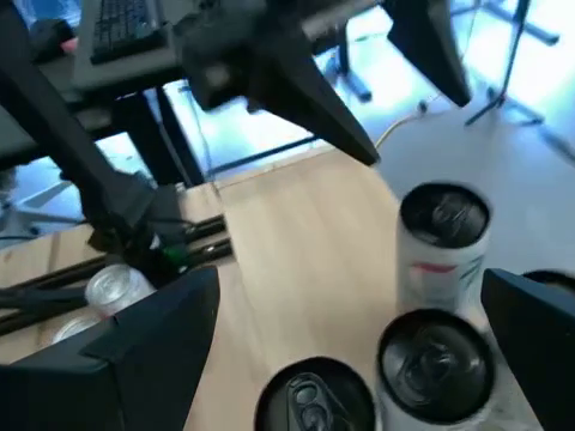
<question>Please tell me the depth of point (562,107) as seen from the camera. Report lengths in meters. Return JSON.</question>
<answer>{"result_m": 1.987}</answer>
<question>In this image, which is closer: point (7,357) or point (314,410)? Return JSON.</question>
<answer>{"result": "point (314,410)"}</answer>
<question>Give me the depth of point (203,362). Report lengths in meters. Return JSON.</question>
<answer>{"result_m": 0.096}</answer>
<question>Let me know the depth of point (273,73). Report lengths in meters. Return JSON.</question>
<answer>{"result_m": 0.193}</answer>
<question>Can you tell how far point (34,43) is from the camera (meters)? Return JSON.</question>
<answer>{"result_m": 1.072}</answer>
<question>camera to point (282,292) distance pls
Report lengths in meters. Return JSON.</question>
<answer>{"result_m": 0.393}</answer>
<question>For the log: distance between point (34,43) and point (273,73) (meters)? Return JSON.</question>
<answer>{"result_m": 1.161}</answer>
